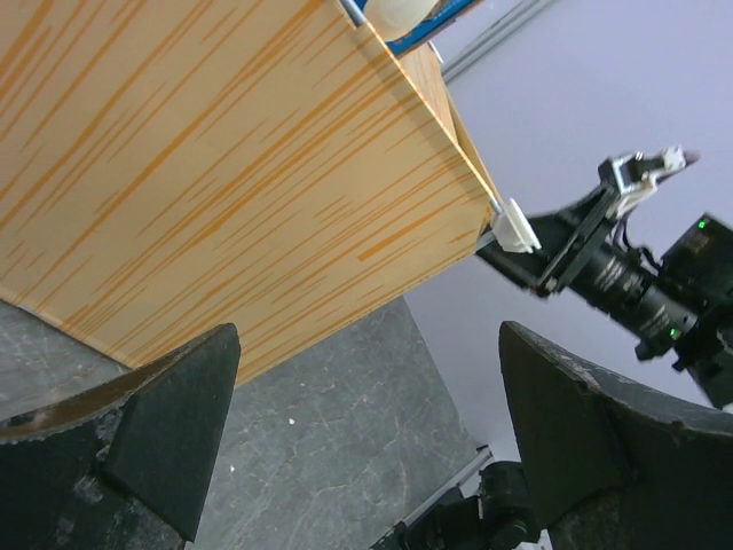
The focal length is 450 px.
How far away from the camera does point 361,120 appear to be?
0.229 meters

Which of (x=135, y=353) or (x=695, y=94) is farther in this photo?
(x=695, y=94)

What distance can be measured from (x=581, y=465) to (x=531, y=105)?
0.937m

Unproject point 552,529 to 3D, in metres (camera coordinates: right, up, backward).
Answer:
(0.041, -0.059, -0.102)

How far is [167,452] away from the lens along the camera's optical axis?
10.1 centimetres

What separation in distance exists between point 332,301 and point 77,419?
0.236 meters

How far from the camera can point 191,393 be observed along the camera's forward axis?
0.114 m

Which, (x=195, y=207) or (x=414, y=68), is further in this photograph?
(x=414, y=68)

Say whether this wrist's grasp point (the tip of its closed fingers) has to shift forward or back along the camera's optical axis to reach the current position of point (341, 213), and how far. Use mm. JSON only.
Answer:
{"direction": "forward", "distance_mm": 116}

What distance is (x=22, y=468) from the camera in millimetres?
61

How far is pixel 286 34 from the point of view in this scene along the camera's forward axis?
20.2cm

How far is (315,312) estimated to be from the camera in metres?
0.318

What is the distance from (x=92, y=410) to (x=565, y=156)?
0.917m

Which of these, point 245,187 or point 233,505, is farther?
point 233,505

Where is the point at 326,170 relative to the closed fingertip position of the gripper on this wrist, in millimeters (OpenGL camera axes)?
(-23, 76, -97)

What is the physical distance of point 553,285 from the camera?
37.5cm

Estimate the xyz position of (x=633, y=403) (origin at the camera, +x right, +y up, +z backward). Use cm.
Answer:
(4.5, -2.3, -7.7)

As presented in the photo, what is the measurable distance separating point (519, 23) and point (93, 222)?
3.057 ft

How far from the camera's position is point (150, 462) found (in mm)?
93

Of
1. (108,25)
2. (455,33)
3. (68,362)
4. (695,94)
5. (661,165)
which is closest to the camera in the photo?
(108,25)

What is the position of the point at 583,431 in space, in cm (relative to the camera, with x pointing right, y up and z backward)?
(4.0, -3.0, -8.5)

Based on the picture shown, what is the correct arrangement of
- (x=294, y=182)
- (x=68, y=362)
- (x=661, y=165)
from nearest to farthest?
(x=294, y=182), (x=68, y=362), (x=661, y=165)

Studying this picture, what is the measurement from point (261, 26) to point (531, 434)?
197mm

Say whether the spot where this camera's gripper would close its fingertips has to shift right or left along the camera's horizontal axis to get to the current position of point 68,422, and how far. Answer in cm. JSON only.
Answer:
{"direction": "left", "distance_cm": 5.0}

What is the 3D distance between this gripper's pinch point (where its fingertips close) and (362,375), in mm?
512

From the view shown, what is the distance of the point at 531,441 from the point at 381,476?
1.602 ft

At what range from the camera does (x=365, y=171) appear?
247 mm
